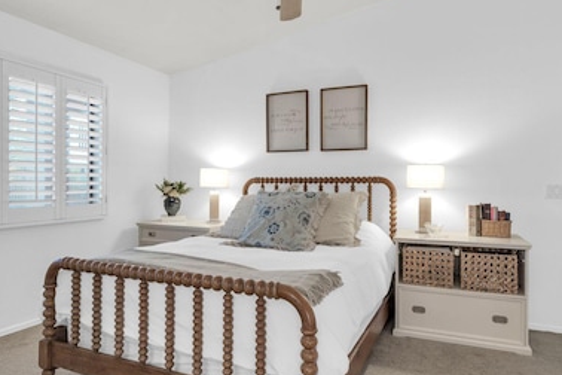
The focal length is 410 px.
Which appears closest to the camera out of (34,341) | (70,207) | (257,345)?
(257,345)

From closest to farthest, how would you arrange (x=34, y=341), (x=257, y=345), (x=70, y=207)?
(x=257, y=345), (x=34, y=341), (x=70, y=207)

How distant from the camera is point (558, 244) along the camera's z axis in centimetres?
324

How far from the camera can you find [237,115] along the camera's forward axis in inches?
178

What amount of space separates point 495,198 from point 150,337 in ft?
9.61

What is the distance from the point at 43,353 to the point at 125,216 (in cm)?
218

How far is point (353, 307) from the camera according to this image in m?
2.14

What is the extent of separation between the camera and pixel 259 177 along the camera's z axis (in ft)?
14.3

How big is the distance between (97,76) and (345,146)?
2.51 m

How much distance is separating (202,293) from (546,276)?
2.92 metres

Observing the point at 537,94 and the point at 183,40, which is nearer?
the point at 537,94

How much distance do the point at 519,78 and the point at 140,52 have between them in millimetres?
3584

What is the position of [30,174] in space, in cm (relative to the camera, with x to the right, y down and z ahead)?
(-202, -10, 336)

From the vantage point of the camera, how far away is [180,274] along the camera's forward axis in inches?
75.9

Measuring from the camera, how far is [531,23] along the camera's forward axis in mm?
3293

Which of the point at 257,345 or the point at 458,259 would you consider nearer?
the point at 257,345

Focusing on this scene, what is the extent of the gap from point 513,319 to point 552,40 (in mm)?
2232

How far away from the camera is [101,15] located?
341cm

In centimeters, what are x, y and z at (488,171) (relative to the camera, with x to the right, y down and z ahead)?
(180, -14, 345)

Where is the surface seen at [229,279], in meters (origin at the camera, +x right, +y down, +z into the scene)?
(-0.22, 0.40, 1.79)

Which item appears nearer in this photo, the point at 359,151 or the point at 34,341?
the point at 34,341

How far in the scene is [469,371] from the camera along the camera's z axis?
258 centimetres

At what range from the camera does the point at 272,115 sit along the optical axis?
169 inches
